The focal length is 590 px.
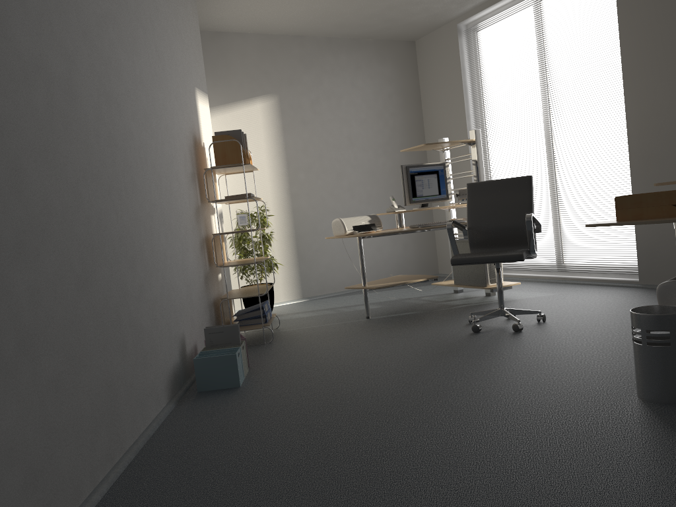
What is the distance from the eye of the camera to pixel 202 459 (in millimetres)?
2334

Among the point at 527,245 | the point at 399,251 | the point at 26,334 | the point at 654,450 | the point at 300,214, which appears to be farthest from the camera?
the point at 399,251

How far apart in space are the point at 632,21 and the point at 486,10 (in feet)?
6.02

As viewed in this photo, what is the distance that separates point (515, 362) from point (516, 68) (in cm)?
391

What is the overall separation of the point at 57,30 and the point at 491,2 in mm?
5086

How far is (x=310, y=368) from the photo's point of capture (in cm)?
359

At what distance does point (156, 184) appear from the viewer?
3.33 meters

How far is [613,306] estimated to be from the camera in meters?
4.40

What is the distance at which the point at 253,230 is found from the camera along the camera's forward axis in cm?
446

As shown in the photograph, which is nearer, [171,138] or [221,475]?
[221,475]

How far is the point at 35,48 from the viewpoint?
6.70 feet

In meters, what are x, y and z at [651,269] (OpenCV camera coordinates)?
(2.66, 0.13, 4.97)

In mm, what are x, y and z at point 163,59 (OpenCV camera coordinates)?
(-1144, -1273, 3834)

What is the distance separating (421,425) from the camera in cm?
244

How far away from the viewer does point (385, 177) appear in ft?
23.5

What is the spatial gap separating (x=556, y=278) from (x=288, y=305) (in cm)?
281

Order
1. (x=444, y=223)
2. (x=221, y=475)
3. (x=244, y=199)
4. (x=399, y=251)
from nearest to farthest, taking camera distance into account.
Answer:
(x=221, y=475)
(x=244, y=199)
(x=444, y=223)
(x=399, y=251)

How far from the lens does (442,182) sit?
554 centimetres

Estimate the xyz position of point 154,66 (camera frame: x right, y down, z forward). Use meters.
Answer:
(-1.13, -1.15, 3.58)

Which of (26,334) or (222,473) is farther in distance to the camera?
(222,473)

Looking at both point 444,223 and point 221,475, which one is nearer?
point 221,475

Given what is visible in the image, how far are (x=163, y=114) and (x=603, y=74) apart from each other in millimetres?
3961

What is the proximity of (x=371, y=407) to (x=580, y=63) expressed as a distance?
4.22 m
